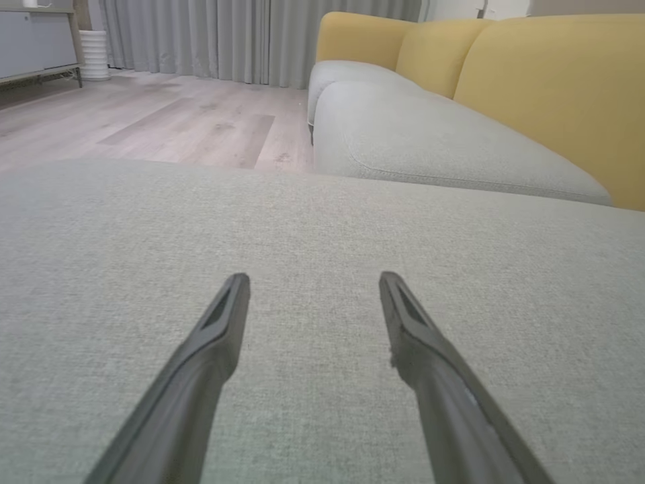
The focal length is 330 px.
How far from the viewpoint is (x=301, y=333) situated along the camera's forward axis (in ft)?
0.60

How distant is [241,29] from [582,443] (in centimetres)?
372.0

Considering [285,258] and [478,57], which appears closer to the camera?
[285,258]

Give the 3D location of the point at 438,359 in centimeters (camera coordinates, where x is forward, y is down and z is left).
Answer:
(7.4, 2.7, -2.6)

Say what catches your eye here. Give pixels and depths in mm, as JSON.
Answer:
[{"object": "yellow backrest", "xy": [594, 101], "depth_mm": 780}]

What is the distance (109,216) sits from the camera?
26.7cm

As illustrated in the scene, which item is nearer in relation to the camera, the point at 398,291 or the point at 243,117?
the point at 398,291

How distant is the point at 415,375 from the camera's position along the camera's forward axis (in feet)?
0.27

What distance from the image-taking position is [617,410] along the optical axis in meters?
0.17

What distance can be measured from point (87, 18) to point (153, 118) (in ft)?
4.91

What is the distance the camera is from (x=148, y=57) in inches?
125.83

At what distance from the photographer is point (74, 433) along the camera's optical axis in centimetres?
12.9

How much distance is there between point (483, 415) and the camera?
6.0 cm

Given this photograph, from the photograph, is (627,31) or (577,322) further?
(627,31)

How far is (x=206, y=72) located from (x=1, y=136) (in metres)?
2.28

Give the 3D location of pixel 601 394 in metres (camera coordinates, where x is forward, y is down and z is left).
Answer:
(0.172, 0.082, -0.151)

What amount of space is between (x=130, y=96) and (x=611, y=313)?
9.094 ft

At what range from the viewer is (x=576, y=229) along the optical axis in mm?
336
